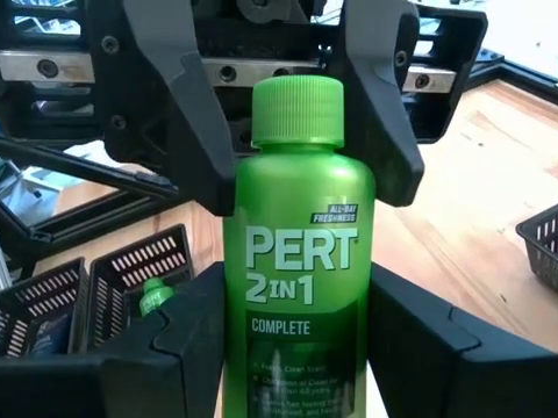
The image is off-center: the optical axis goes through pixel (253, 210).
How is the green PERT bottle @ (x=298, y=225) positioned relative to the camera? Give its x, y, z in cm, where the axes are x right, y down, z forward.
Answer: 0.8, 0.4, 8.0
